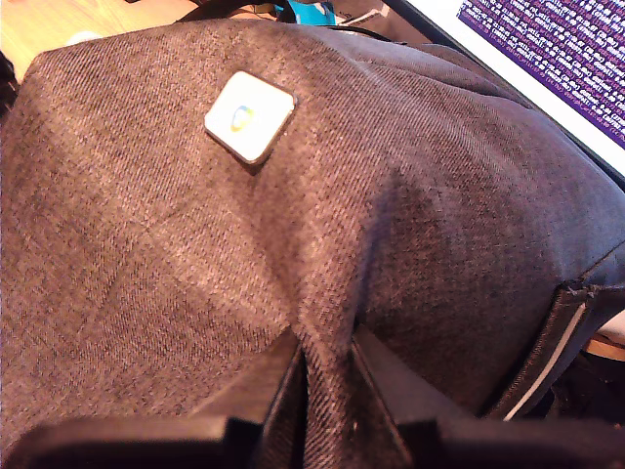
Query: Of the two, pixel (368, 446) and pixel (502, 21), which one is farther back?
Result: pixel (502, 21)
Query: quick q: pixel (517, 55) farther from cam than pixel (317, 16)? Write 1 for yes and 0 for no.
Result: 0
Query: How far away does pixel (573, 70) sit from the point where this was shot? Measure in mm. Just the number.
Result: 410
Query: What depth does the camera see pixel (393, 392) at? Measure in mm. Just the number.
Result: 87
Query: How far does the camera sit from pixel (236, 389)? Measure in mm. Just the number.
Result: 88
